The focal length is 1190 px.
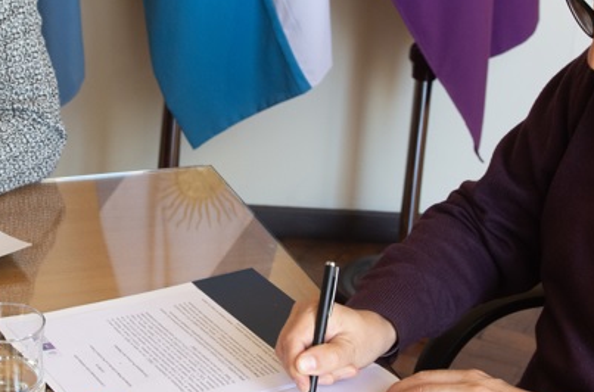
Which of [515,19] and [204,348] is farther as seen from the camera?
[515,19]

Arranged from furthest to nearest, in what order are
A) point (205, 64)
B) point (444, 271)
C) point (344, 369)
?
point (205, 64) → point (444, 271) → point (344, 369)

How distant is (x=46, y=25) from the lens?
2688mm

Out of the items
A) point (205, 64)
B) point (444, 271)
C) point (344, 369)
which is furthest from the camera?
point (205, 64)

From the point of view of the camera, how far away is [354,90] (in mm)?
3255

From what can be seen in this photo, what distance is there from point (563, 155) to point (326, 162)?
1.84m

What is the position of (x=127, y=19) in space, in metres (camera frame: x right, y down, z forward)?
(-0.44, -0.46, 3.07)

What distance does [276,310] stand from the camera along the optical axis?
140cm

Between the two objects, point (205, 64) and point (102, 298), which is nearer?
point (102, 298)

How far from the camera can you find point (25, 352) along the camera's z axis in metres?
1.14

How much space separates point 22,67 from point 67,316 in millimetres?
617

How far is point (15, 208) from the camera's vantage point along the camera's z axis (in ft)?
5.35

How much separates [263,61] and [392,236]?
86cm

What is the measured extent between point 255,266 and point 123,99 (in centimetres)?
174

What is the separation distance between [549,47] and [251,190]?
90cm

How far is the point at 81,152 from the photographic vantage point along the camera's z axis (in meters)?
3.24

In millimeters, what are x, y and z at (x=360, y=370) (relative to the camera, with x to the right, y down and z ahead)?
(67, 186, 1296)

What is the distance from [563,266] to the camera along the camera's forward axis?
148 centimetres

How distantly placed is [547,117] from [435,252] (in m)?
0.23

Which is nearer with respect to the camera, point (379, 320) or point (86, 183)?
point (379, 320)

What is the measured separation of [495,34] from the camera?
115 inches

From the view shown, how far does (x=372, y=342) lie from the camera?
1329 millimetres

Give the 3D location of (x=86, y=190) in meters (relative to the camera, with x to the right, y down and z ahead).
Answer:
(-0.30, -0.01, 1.71)
